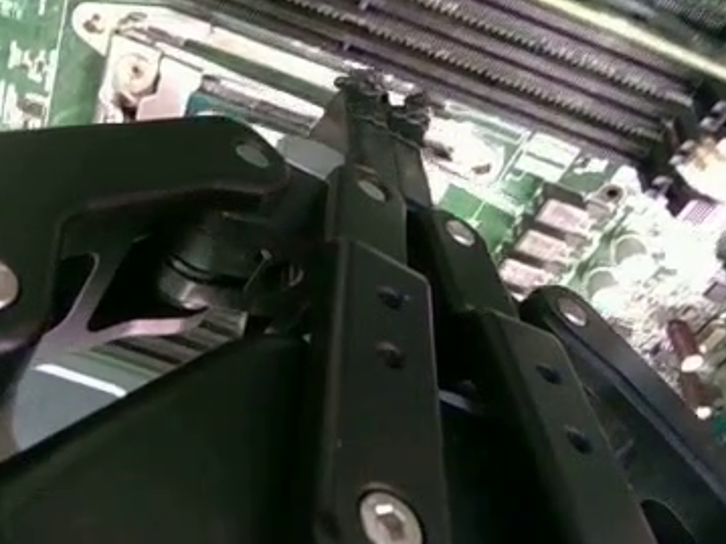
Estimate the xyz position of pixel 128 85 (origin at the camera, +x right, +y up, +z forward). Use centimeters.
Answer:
(-5.3, 4.2, 17.4)

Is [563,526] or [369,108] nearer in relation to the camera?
[563,526]

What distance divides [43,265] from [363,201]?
5.0cm

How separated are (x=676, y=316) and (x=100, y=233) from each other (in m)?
0.172

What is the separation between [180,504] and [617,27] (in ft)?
0.335

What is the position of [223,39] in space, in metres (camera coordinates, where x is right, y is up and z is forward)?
(-0.030, 0.050, 0.169)

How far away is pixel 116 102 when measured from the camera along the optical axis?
17.9 cm

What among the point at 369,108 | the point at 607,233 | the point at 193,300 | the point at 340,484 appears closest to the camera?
the point at 340,484

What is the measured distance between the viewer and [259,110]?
177 millimetres

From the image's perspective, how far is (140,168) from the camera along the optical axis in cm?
9.5

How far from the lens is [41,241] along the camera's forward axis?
0.253ft

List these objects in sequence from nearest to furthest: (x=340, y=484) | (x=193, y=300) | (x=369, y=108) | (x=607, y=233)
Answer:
(x=340, y=484)
(x=193, y=300)
(x=369, y=108)
(x=607, y=233)

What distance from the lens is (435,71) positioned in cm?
16.9

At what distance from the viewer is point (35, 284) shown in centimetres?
7.3

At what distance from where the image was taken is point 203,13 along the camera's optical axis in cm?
16.5

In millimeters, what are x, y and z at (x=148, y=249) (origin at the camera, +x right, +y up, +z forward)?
(-29, 3, 106)

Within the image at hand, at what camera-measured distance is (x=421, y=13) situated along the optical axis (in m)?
0.160

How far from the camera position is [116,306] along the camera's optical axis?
0.102m

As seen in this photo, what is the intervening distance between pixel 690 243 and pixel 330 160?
11.2cm

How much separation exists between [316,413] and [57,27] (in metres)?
0.135

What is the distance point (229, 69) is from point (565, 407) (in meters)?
0.113

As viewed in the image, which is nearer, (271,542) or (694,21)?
(271,542)

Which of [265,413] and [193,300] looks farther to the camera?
[193,300]
